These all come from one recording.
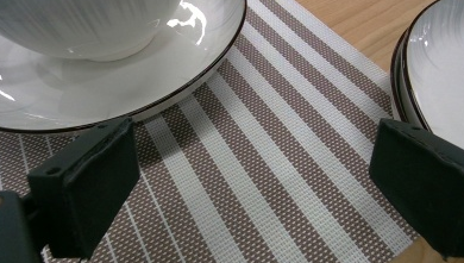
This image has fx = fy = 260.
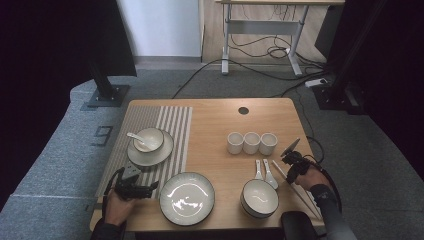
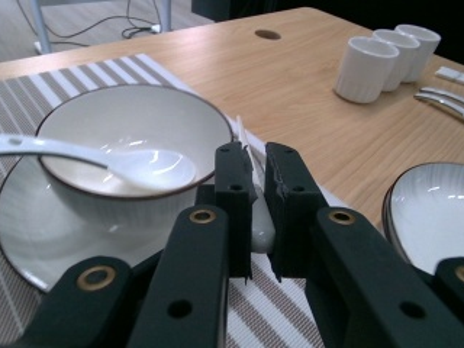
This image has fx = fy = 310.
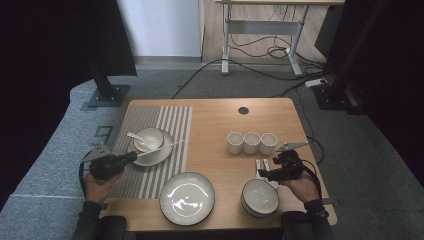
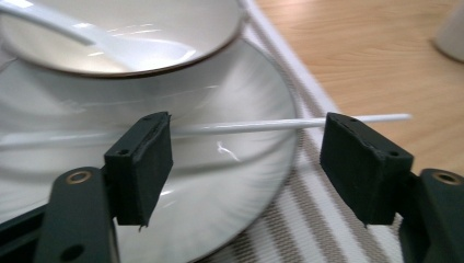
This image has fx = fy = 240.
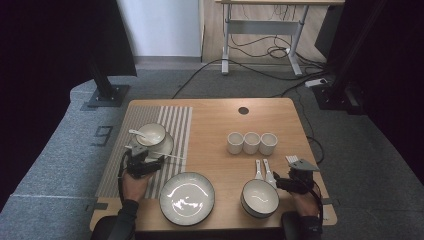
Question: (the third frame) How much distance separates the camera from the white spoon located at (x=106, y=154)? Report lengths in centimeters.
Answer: 19.7

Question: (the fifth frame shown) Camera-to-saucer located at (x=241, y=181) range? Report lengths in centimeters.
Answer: 13.4

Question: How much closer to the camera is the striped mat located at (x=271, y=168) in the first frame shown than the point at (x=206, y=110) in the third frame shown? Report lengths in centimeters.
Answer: 8.9

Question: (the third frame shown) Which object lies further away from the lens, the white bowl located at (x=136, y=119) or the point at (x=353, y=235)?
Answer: white bowl located at (x=136, y=119)

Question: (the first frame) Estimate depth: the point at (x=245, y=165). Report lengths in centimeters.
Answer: 13.4

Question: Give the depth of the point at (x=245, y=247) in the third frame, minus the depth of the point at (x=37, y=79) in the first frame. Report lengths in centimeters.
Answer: -7.5

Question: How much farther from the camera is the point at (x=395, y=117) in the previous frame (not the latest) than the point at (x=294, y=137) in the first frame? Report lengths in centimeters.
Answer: 4.7

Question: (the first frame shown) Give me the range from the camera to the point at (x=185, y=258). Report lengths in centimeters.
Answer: 11.2

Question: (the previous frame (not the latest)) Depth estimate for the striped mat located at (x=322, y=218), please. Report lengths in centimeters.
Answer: 13.7

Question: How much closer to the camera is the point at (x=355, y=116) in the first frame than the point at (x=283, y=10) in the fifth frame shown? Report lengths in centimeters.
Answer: 12.7

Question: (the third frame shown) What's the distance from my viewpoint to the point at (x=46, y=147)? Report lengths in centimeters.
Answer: 16.6

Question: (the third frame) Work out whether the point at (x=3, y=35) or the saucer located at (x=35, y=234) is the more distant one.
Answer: point at (x=3, y=35)

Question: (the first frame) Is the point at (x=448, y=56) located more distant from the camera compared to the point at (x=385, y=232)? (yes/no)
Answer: Yes.

